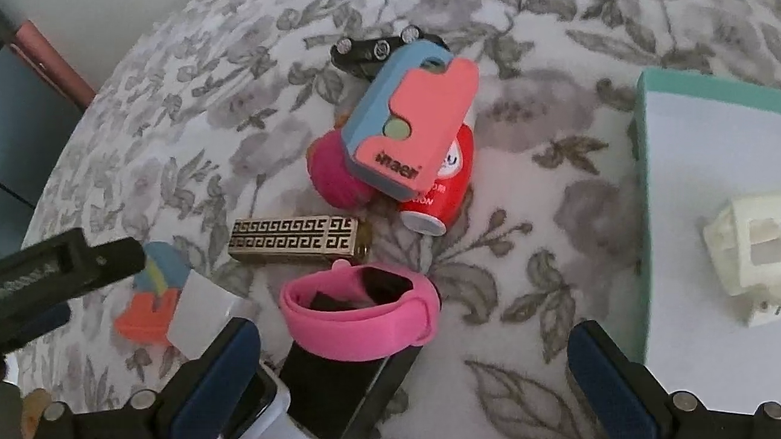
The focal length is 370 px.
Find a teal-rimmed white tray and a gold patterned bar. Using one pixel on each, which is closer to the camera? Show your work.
Teal-rimmed white tray: at (647, 160), depth ≈ 11.9 cm
Gold patterned bar: at (299, 240), depth ≈ 17.1 cm
Comparison: 11.9 < 17.1
Closer to the camera: teal-rimmed white tray
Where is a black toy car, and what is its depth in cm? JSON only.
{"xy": [368, 53], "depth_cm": 20.1}
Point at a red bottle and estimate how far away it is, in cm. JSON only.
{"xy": [446, 180], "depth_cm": 15.9}
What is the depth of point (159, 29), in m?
0.525
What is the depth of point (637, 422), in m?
0.062
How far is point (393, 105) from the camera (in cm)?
14.6
